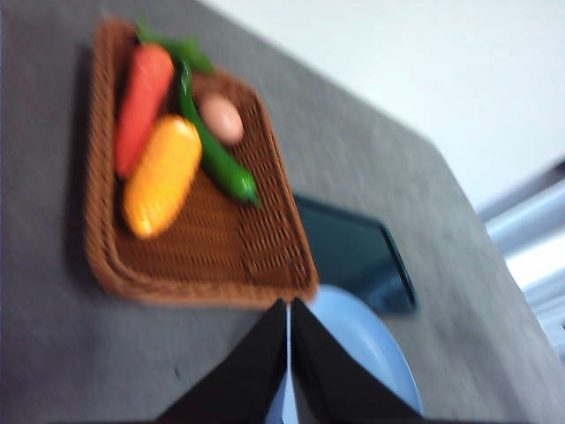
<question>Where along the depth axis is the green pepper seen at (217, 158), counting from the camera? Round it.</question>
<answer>Roughly 16 in from the viewpoint.</answer>
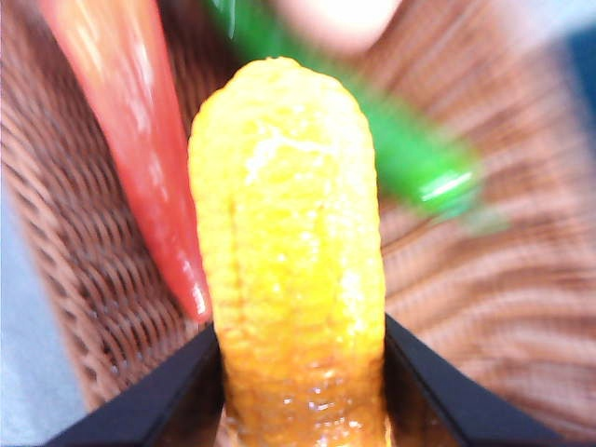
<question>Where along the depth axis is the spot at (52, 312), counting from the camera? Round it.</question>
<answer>Roughly 6 in from the viewpoint.</answer>
